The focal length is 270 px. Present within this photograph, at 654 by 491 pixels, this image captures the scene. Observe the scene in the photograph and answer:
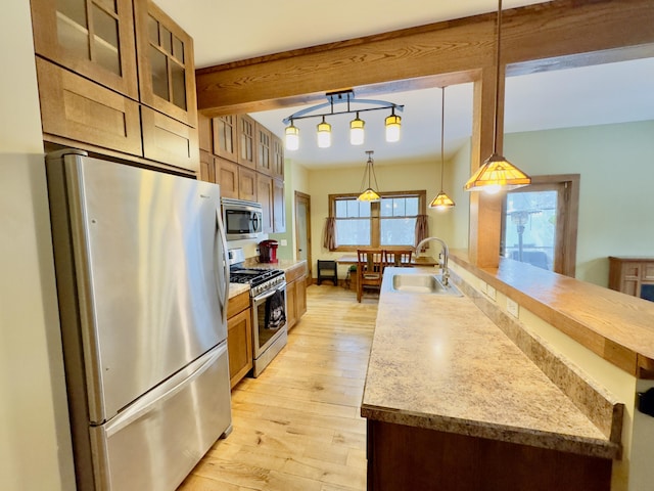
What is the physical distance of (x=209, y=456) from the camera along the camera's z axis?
5.52ft

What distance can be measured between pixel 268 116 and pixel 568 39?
266 centimetres

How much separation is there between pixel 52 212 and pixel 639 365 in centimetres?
187

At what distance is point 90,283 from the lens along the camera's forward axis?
1036 mm

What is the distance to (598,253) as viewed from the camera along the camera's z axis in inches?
148

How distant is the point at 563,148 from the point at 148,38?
15.9ft

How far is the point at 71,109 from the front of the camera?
1.15 meters

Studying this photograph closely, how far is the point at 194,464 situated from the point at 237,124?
2.85 meters

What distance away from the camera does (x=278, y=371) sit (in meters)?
2.61

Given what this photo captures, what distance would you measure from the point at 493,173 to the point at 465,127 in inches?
114

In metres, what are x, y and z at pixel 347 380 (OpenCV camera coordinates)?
(0.19, 1.22, 2.47)

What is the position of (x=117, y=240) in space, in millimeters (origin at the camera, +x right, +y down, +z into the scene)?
(-866, -19, 1123)

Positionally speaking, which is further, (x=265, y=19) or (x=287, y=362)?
(x=287, y=362)

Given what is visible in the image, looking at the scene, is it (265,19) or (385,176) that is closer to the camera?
(265,19)

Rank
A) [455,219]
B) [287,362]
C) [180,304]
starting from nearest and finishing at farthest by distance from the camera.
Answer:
[180,304] → [287,362] → [455,219]

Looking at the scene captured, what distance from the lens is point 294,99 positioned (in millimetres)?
2039

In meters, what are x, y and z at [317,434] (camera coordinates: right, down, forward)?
(-0.07, 1.27, 1.83)

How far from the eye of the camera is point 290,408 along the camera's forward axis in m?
2.10

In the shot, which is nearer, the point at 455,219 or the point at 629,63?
the point at 629,63

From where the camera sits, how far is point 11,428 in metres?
0.96

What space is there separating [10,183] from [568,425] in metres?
1.91

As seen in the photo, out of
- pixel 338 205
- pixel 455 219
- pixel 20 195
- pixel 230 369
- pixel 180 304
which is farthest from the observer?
pixel 338 205

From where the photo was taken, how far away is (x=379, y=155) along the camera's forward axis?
5160mm
